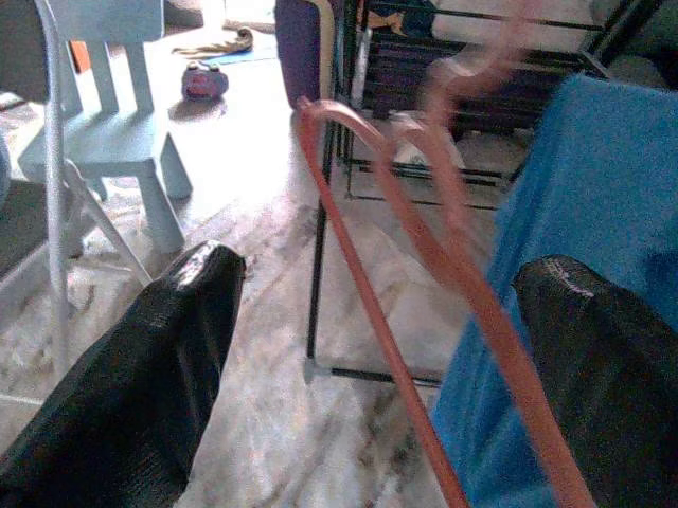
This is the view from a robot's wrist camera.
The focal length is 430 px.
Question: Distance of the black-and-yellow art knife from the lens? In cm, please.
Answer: No black-and-yellow art knife visible

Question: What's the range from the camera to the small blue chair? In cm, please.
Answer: About 106.6 centimetres

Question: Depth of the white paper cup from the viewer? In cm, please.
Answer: Not found

